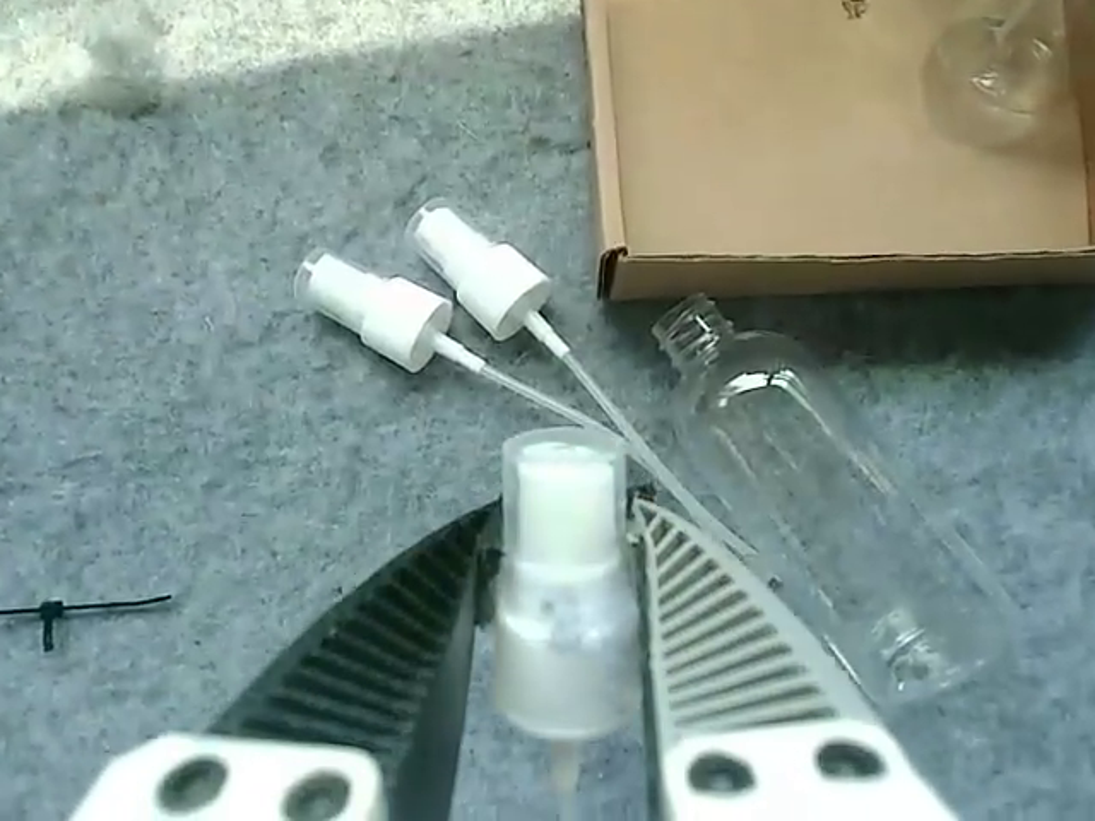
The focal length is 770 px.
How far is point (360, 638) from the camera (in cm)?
10.0
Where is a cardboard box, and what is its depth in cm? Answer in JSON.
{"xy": [774, 161], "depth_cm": 23.1}
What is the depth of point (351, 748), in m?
0.081
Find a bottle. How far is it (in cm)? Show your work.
Pixel: (899, 597)
Edges: (662, 317), (964, 678)
Size in the image = √((964 − 662)² + (678 − 317)²) = 471 px
True size ≈ 12.8 cm
Distance from the camera = focal length × true size ÷ size in the image = 770 × 12.8 ÷ 471 = 20.9 cm
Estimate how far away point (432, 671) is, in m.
0.096
